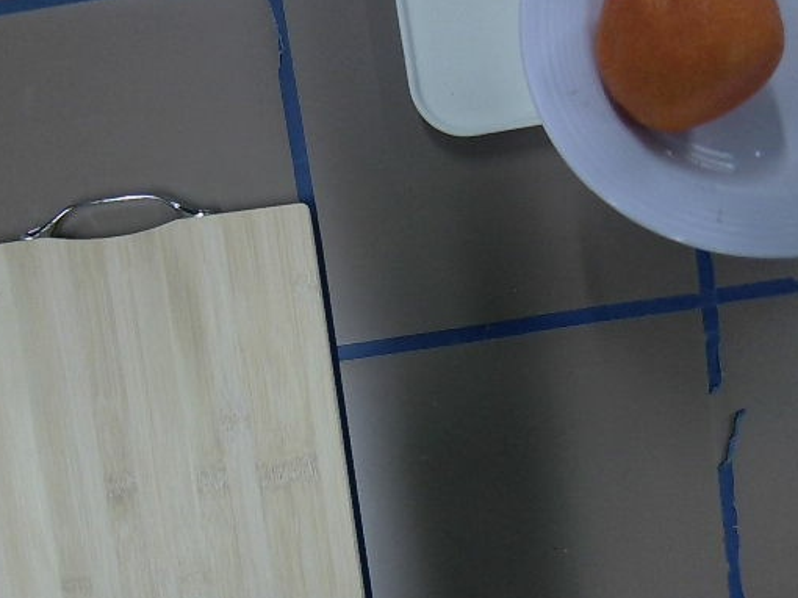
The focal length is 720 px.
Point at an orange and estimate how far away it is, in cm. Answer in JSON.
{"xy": [686, 49], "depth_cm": 32.0}
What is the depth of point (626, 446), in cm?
46.0
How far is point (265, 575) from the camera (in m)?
0.46
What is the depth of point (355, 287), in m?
0.45
